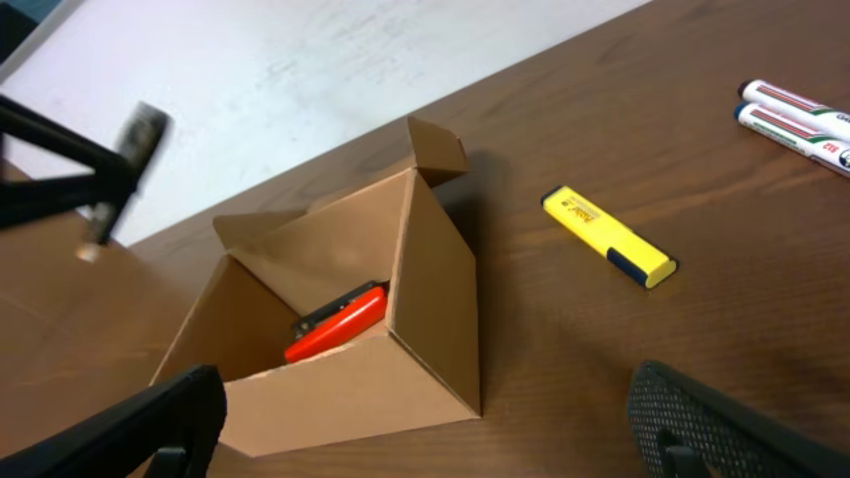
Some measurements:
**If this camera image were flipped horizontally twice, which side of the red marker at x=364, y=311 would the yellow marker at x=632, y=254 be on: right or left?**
Right.

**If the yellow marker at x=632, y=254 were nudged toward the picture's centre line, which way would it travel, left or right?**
Left.

